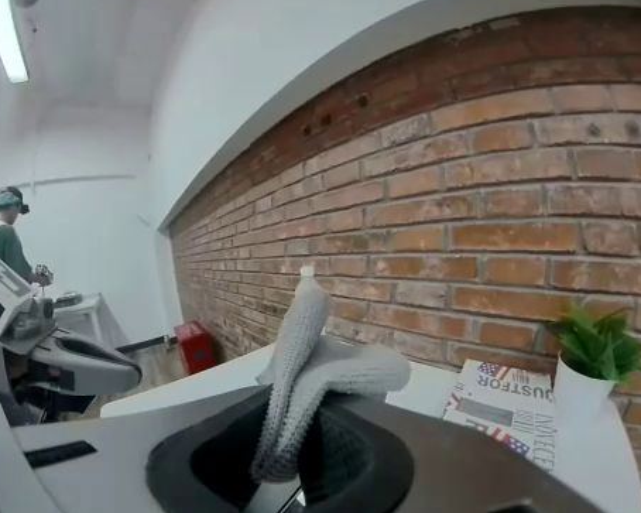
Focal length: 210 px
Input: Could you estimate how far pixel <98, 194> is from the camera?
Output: 164.2 centimeters
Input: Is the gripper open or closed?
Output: Closed on grey fabric
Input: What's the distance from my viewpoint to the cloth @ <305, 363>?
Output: 9.4 centimeters
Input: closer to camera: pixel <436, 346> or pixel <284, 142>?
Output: pixel <436, 346>
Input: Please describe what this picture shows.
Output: A gripper holds a piece of knitted fabric near a table with a potted plant and printed papers beside a brick wall, while a person stands in the background on the left.
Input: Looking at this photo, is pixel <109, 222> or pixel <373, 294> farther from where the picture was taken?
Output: pixel <109, 222>
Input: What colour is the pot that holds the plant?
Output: White
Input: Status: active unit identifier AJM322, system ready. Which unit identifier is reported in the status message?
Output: The reported unit identifier is AJM322.
